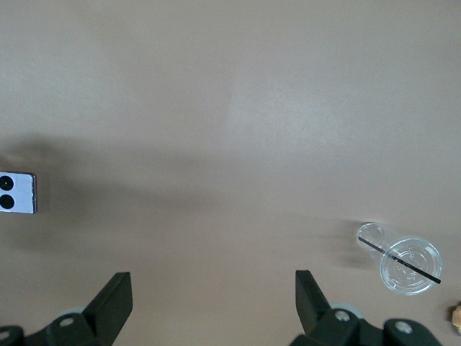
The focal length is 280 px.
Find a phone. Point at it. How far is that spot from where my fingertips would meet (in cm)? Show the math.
Where the fingertips would meet: pixel (213, 275), depth ≈ 16.4 cm
Phone: pixel (18, 187), depth ≈ 57.5 cm
Forward = object depth - fingertip depth = 57.5 - 16.4 = 41.1 cm
Right of the fingertips ≈ -43.5 cm
Down from the fingertips ≈ -3.3 cm
Total distance = √(forward² + right² + down²) = √(41.1² + (-43.5)² + (-3.3)²) = 59.9 cm
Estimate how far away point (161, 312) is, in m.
0.622
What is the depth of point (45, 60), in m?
0.556
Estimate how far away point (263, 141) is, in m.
0.566
